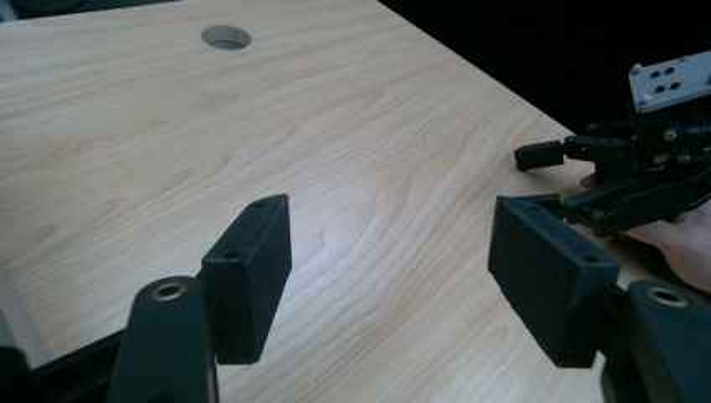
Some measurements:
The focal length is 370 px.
[request] Please tell me the depth of the spot at pixel column 27, row 319 as seen from the camera. A rough figure will do.
[reply] Around 0.18 meters.
[request] Please tell me the depth of the spot at pixel column 93, row 361 as seen from the camera. A rough figure will do.
[reply] Around 0.06 meters.
[request] Please tell me the depth of the spot at pixel column 71, row 32 as seen from the camera. A rough figure will do.
[reply] Around 0.33 meters.
[request] Please tell me the depth of the spot at pixel column 47, row 245 as seen from the camera. A rough figure will do.
[reply] Around 0.21 meters.
[request] Please tell me the depth of the spot at pixel column 644, row 76 as seen from the camera. A rough figure will do.
[reply] Around 0.24 meters.
[request] Please tell me the depth of the spot at pixel column 581, row 294 as seen from the camera. A rough figure will do.
[reply] Around 0.07 meters.
[request] Compute the depth of the spot at pixel column 332, row 74 in camera coordinates. A rough figure will do.
[reply] Somewhere near 0.38 meters.
